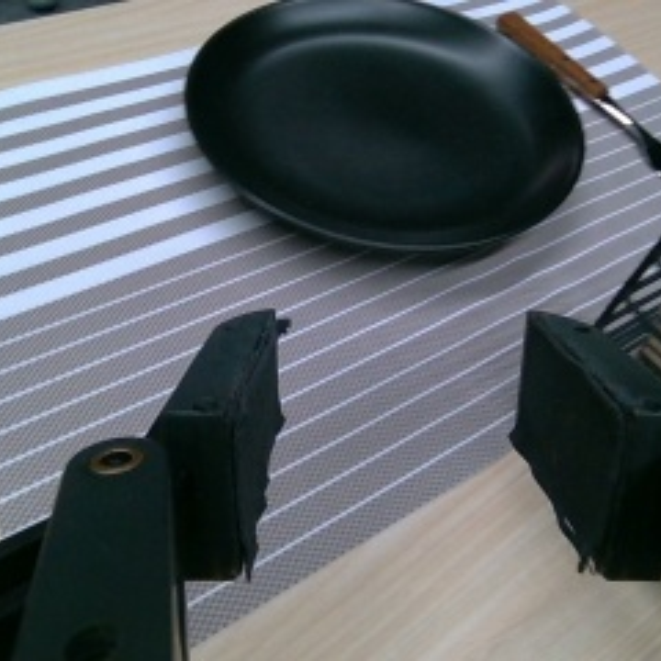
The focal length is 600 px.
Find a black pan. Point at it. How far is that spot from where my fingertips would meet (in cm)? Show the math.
Where the fingertips would meet: at (403, 370), depth ~ 11.4 cm
Black pan: at (384, 122), depth ~ 33.6 cm
Ahead = object depth - fingertip depth = 33.6 - 11.4 = 22.2 cm
Right of the fingertips ~ 0.8 cm
Down from the fingertips ~ -12.5 cm
Straight-line distance = sqrt(ahead**2 + right**2 + down**2) = sqrt(22.2**2 + 0.8**2 + (-12.5)**2) = 25.5 cm
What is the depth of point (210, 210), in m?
0.29
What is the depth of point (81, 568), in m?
0.05
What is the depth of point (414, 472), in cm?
23.1
